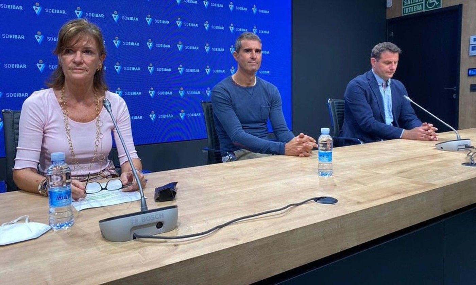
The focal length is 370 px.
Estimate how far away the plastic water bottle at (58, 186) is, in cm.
93.7
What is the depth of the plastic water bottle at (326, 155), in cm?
146.7
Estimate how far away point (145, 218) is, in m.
0.848
